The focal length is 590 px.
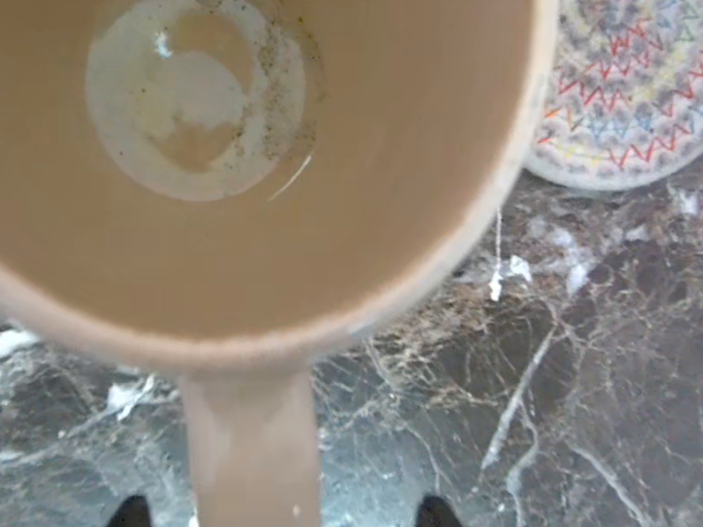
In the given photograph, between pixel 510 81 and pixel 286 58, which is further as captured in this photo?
pixel 286 58

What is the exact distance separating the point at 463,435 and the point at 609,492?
0.052 metres

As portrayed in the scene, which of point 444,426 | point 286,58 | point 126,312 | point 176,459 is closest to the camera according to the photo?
point 126,312

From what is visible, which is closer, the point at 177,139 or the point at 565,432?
the point at 177,139

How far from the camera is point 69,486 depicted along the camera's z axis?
0.514 ft

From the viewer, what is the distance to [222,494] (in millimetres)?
80

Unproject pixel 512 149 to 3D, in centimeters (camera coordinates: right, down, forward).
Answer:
(1.9, -1.3, 7.3)

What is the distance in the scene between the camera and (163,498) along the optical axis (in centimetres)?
16.4

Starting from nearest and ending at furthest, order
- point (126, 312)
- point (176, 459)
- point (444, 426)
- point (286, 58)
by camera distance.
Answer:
point (126, 312), point (286, 58), point (176, 459), point (444, 426)

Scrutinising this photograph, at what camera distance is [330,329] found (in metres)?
0.070

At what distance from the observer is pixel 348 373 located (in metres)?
0.175

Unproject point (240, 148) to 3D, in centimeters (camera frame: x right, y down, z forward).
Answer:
(-2.9, -2.8, 14.7)

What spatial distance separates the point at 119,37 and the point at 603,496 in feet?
0.621

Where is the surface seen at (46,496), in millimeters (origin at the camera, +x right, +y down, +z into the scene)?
(-81, 57, 155)

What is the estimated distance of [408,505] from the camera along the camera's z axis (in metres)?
0.184

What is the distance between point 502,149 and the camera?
7.3 cm

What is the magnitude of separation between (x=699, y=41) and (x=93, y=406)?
203 mm

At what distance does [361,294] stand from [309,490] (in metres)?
0.029

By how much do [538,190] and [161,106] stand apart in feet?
0.372

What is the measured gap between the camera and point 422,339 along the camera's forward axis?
180 millimetres

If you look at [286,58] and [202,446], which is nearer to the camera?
[202,446]

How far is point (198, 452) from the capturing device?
0.263ft
